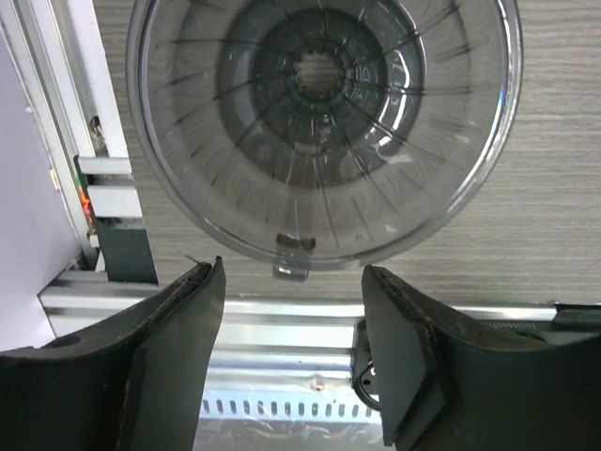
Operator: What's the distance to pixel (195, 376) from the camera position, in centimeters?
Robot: 11.3 centimeters.
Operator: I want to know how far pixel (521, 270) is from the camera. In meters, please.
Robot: 0.223 meters.
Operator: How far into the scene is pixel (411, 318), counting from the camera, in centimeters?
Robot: 9.0 centimeters.
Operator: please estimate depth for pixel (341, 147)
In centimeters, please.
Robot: 18.7 centimeters.
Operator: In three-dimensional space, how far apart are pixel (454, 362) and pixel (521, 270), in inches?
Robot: 7.5 inches.
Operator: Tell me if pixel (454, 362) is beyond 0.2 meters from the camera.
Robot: Nope.
